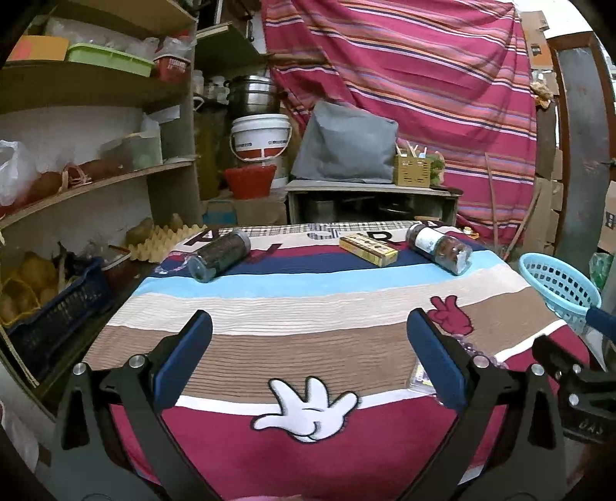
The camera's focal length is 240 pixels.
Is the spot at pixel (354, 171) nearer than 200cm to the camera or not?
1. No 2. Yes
2.
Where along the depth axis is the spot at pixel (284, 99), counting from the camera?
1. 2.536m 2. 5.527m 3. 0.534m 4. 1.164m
4.
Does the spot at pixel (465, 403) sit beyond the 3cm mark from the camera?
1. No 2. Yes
2.
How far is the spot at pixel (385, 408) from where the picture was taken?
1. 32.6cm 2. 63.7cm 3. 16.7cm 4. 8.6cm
3.
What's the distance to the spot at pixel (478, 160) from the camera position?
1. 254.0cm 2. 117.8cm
2.
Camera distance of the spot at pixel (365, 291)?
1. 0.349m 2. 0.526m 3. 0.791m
1.
